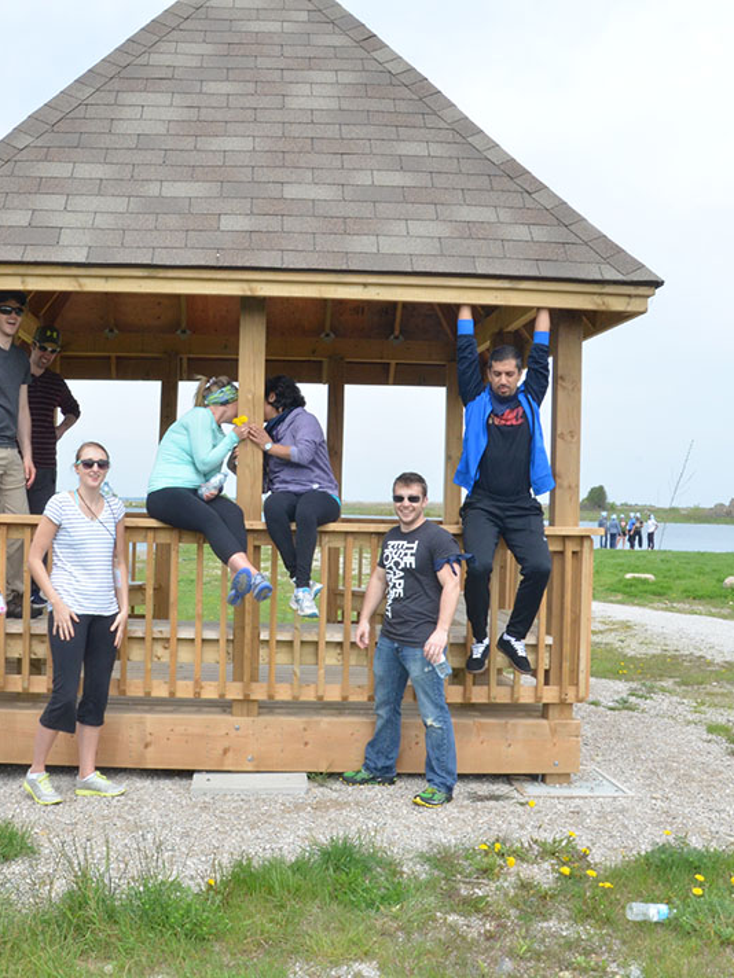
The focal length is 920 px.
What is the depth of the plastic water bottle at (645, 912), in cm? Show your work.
Edges: (625, 911), (671, 913)
Real span ≈ 19.3 cm
Apparent span = √((671 - 625)² + (913 - 911)²) = 46 px
Depth = focal length × real span / apparent span = 920 × 19.3 / 46 = 386.0 cm
